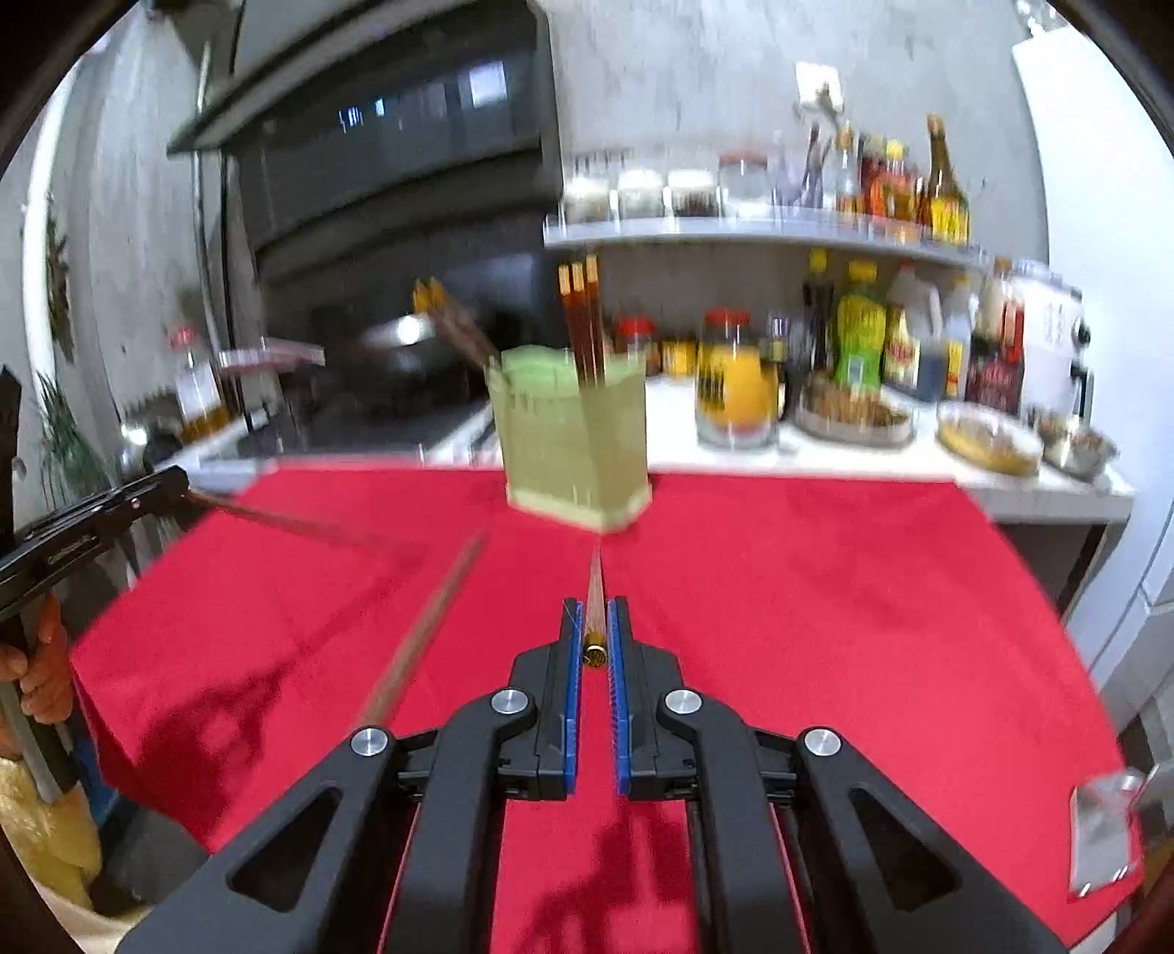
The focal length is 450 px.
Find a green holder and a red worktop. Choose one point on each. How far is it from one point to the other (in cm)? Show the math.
Green holder: at (574, 448), depth ≈ 38.1 cm
Red worktop: at (808, 588), depth ≈ 30.4 cm
Offset across the image ≈ 20.6 cm
Depth offset = 38.1 - 30.4 = 7.7 cm
Total distance = √(offset across the image² + depth offset²) = √(20.6² + 7.7²) = 22.0 cm
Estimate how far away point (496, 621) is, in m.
0.309
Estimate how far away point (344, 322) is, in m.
0.946
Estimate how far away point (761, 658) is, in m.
0.257
